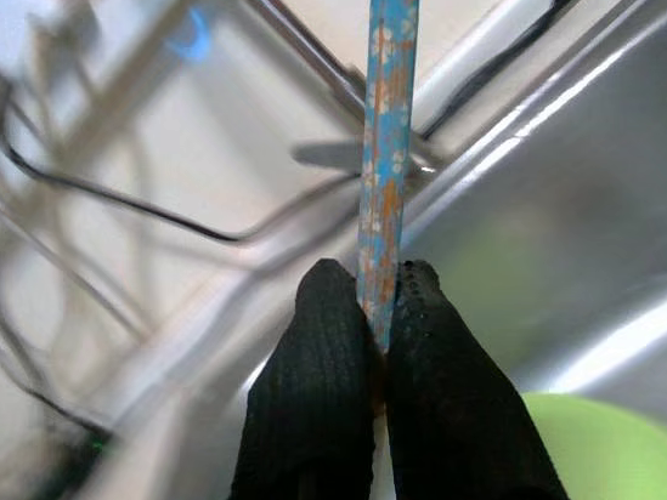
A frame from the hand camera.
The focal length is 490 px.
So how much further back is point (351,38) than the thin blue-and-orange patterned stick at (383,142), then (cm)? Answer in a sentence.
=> Depth difference is 27.4 cm.
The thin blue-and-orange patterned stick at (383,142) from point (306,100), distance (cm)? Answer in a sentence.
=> My estimate is 31.3 cm.
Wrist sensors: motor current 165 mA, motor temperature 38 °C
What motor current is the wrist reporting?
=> 165 mA
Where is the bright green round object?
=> It is in the shiny grey sink at the lower right.
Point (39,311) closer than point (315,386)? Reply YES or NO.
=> NO
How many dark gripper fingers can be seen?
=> There are two dark gripper fingers.
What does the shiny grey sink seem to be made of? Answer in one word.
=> Metal
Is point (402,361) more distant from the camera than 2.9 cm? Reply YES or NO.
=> YES
